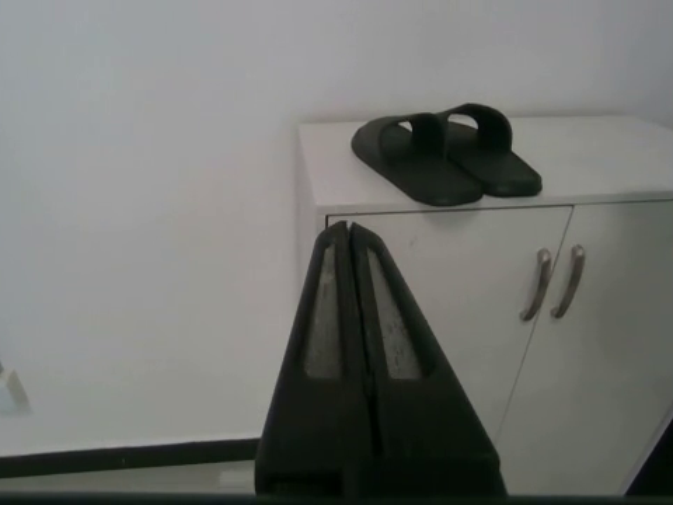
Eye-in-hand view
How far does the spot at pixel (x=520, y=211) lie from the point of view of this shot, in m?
0.396 m
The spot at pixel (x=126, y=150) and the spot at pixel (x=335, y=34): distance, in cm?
28.9 cm
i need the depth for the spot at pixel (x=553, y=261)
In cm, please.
43.2 cm
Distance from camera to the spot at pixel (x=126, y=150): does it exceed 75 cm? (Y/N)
N
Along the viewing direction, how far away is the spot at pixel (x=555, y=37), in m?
0.586 m
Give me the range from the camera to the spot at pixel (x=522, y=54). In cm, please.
58.8 cm
